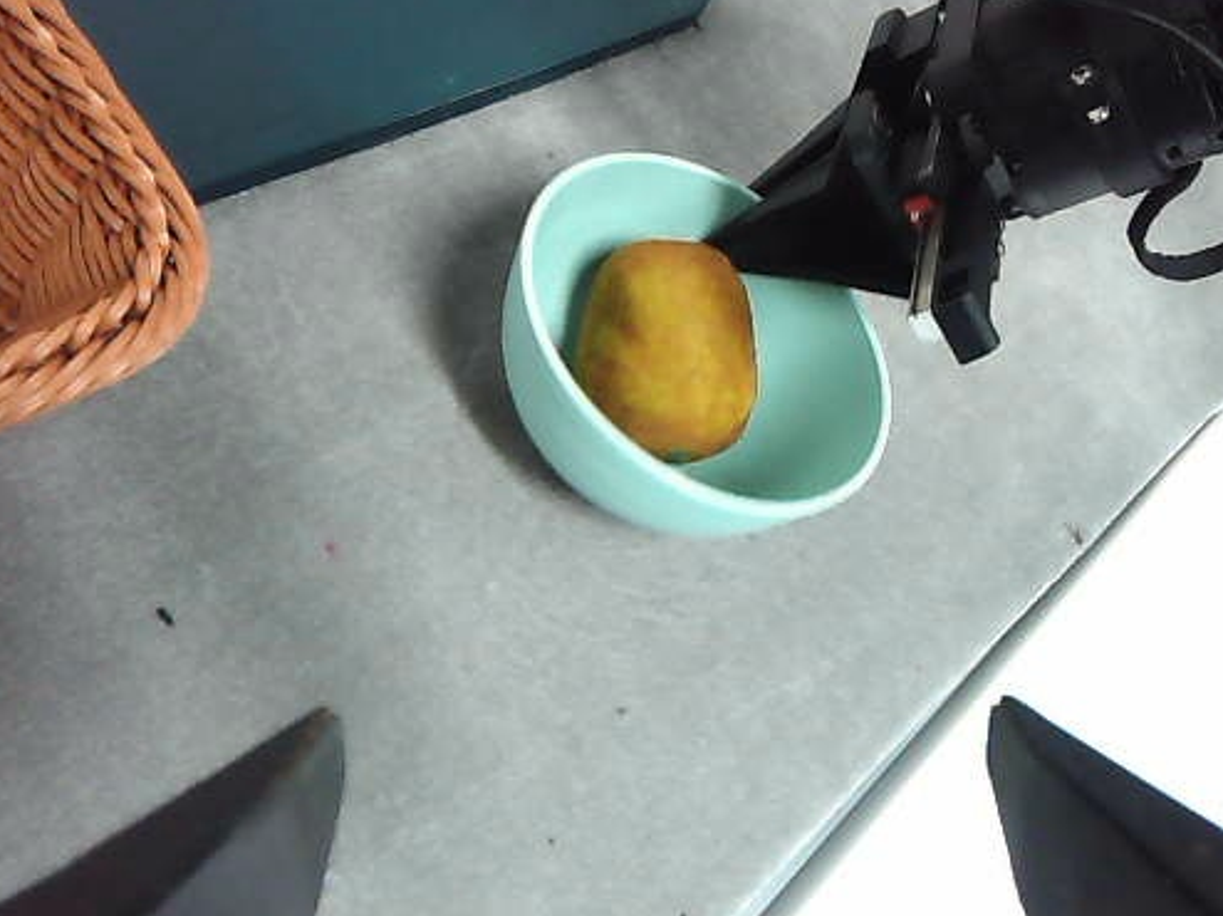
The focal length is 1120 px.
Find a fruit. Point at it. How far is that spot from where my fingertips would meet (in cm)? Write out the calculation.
Where the fingertips would meet: pixel (678, 734), depth ≈ 12.3 cm
Fruit: pixel (669, 347), depth ≈ 31.7 cm
Forward = object depth - fingertip depth = 31.7 - 12.3 = 19.4 cm
Right of the fingertips ≈ -0.1 cm
Down from the fingertips ≈ -6.3 cm
Distance = √(forward² + right² + down²) = √(19.4² + (-0.1)² + (-6.3)²) = 20.4 cm
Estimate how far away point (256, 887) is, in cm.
10.1
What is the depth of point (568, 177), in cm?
31.0
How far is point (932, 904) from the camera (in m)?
0.336
